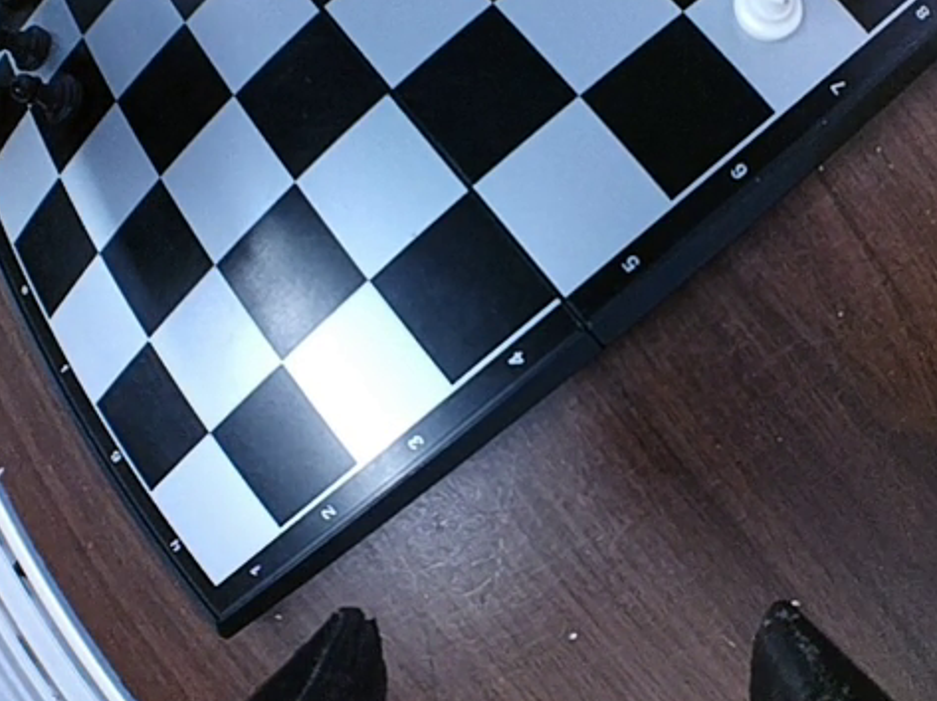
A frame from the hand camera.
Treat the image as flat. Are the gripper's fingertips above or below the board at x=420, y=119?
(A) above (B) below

(B)

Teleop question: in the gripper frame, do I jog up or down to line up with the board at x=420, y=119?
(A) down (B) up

(B)

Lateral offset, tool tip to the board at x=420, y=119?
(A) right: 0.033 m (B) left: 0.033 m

(B)

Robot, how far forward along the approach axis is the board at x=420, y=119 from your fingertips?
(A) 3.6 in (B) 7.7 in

(A)

